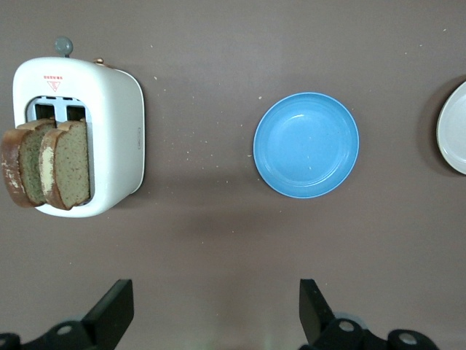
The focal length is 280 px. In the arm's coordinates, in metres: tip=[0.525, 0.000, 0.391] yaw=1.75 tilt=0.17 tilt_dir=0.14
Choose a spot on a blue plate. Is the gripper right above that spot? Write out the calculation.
Blue plate: at (306, 138)
Spot straight below the gripper: (231, 157)
Gap right in the image ≈ 0.145 m
Gap up in the image ≈ 0.034 m
Image right, in the arm's axes = (cos(yaw), sin(yaw)) = (cos(1.75), sin(1.75)) = (-0.178, 0.984)
Image up, in the arm's axes = (-sin(yaw), cos(yaw)) = (-0.984, -0.178)
Move = gap right × image right + gap up × image up = 0.145 × (-0.178, 0.984) + 0.034 × (-0.984, -0.178) = (-0.059, 0.137) m
Goal = tip + move = (0.525, 0.000) + (-0.059, 0.137) = (0.466, 0.137) m
Distance to move = √((-0.059)² + 0.137²) = 0.149 m
Lined up (within 0.02 m)? 0.149 ≥ 0.02, so no
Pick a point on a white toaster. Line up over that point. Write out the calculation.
White toaster: at (65, 89)
Spot straight below the gripper: (231, 157)
Gap right in the image ≈ -0.210 m
Gap up in the image ≈ 0.123 m
Image right, in the arm's axes = (cos(yaw), sin(yaw)) = (cos(1.75), sin(1.75)) = (-0.178, 0.984)
Image up, in the arm's axes = (-sin(yaw), cos(yaw)) = (-0.984, -0.178)
Move = gap right × image right + gap up × image up = -0.210 × (-0.178, 0.984) + 0.123 × (-0.984, -0.178) = (-0.084, -0.229) m
Goal = tip + move = (0.525, 0.000) + (-0.084, -0.229) = (0.441, -0.229) m
Distance to move = √((-0.084)² + (-0.229)²) = 0.244 m
Lined up before moving (within 0.02 m)? 0.244 ≥ 0.02, so no
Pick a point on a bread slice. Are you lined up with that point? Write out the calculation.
Bread slice: at (20, 141)
Spot straight below the gripper: (231, 157)
Gap right in the image ≈ -0.234 m
Gap up in the image ≈ 0.064 m
Image right, in the arm's axes = (cos(yaw), sin(yaw)) = (cos(1.75), sin(1.75)) = (-0.178, 0.984)
Image up, in the arm's axes = (-sin(yaw), cos(yaw)) = (-0.984, -0.178)
Move = gap right × image right + gap up × image up = -0.234 × (-0.178, 0.984) + 0.064 × (-0.984, -0.178) = (-0.021, -0.242) m
Goal = tip + move = (0.525, 0.000) + (-0.021, -0.242) = (0.504, -0.242) m
Distance to move = √((-0.021)² + (-0.242)²) = 0.243 m
Lined up (within 0.02 m)? 0.243 ≥ 0.02, so no
